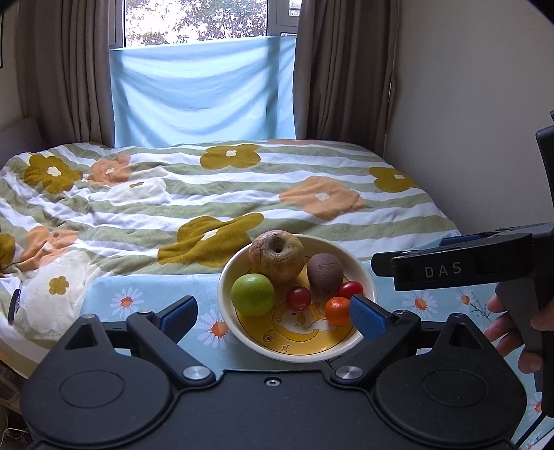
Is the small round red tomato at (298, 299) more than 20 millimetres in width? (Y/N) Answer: Y
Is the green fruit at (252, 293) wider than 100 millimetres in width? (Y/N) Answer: N
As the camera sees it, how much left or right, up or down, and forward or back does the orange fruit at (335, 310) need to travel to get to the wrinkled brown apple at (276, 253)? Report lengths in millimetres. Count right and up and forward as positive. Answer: (-69, 65, 31)
